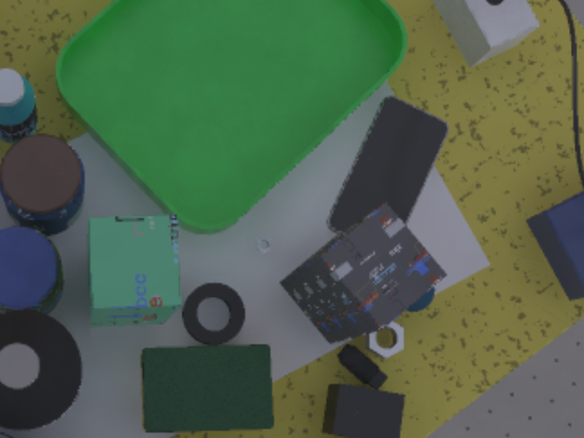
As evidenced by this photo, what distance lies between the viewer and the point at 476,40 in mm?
1235

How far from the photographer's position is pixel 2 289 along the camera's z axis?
1045 mm

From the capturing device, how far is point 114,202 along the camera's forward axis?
1.21 m

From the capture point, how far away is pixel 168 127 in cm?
122.4

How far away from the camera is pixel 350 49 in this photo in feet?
4.14

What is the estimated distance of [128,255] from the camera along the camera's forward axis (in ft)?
3.25

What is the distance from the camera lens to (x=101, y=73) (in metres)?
1.22

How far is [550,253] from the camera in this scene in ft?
4.10

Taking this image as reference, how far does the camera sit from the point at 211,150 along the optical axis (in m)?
1.23
